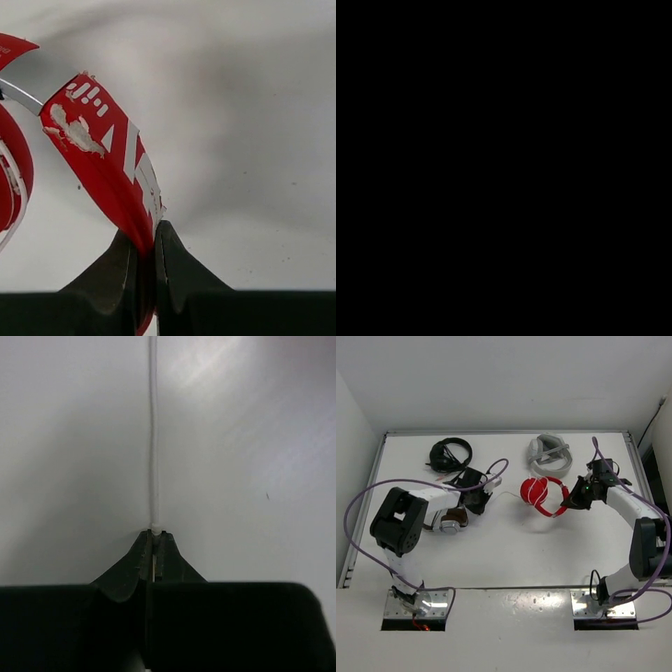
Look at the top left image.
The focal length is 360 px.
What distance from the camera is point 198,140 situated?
22.2 cm

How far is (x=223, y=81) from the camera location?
0.20 metres

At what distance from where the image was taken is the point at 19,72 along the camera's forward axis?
0.09 metres

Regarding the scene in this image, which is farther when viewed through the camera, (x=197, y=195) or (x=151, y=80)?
(x=197, y=195)

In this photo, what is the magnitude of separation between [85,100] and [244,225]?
16.2 centimetres

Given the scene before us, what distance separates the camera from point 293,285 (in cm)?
23.5

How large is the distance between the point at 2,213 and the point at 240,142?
5.15 inches

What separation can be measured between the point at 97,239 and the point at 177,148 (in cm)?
13.7

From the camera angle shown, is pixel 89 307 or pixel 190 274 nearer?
pixel 89 307

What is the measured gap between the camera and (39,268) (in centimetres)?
40.1

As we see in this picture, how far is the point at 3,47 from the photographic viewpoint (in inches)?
3.90

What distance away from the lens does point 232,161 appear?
0.22m

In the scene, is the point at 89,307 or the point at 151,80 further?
the point at 151,80

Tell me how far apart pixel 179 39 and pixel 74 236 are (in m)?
0.21

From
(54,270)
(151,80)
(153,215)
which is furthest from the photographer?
(54,270)

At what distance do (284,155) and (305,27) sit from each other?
65 mm

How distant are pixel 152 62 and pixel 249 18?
0.203 feet

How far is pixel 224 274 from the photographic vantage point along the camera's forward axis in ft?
0.86

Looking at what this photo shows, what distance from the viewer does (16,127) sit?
158mm

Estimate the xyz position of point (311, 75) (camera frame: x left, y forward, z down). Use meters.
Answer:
(-0.068, 0.174, -0.044)

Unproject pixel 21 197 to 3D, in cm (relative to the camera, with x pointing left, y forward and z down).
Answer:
(6.9, 16.8, 1.4)

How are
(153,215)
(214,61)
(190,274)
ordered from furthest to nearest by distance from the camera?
1. (214,61)
2. (153,215)
3. (190,274)

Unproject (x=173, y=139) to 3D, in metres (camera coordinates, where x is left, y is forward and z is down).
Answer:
(-0.003, 0.231, -0.018)
